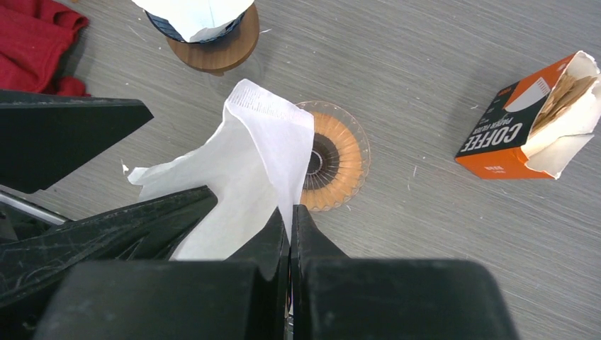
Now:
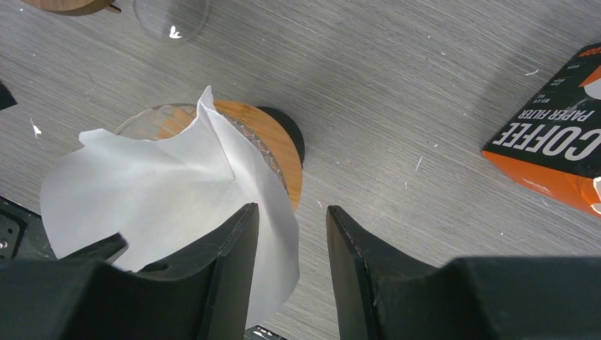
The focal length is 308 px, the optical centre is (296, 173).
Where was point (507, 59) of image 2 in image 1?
[457, 99]
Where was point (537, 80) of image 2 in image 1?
[478, 111]
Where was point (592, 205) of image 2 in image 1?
[525, 163]
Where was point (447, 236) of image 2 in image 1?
[444, 224]
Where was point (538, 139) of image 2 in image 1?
[487, 139]
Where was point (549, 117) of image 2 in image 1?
[490, 127]
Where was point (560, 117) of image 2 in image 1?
[496, 125]
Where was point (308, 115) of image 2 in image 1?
hidden
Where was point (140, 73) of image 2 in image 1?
[212, 121]
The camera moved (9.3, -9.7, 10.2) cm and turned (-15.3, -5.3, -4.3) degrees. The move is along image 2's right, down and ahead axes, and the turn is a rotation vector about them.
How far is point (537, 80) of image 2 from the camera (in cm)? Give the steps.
In image 1: (478, 111)
Lens distortion: small
With the camera's turn undone = (478, 111) rotated by (15.3, 5.3, 4.3) degrees = (547, 29)
Shift in y = 29 - 80 = -51 px
Pixels from centre = 29 - 173 = -144 px
Depth = (focal length * move down - pixels from centre * move ahead) / shift = (308 * (-9.7) - (-144) * 10.2) / (-51) = (-2987.6 - (-1468.8)) / (-51) = -1518.8 / (-51) = 29.8 cm
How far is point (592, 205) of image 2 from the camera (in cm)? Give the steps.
In image 1: (525, 163)
Lens distortion: small
With the camera's turn undone = (525, 163) rotated by (15.3, 5.3, 4.3) degrees = (587, 95)
Shift in y = 95 - 205 = -110 px
Pixels from centre = 95 - 173 = -78 px
Depth = (focal length * move down - pixels from centre * move ahead) / shift = (308 * (-9.7) - (-78) * 10.2) / (-110) = (-2987.6 - (-795.6)) / (-110) = -2192 / (-110) = 19.9 cm
